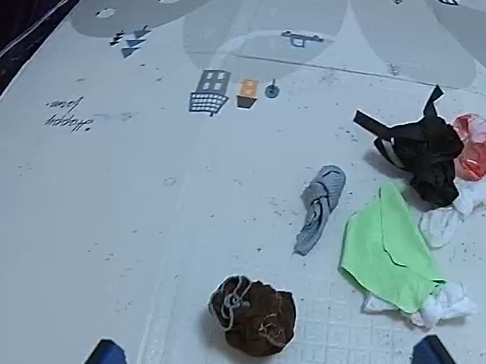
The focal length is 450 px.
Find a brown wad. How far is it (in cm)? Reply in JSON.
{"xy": [253, 316], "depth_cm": 39.0}
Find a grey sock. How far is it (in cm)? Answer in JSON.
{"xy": [321, 205], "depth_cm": 51.3}
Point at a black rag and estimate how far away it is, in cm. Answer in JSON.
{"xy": [422, 151], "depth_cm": 53.1}
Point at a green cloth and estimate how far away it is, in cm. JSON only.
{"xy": [386, 247], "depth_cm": 50.3}
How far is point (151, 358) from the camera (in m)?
0.42
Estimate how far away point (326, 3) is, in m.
0.80
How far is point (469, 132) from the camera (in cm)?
55.1
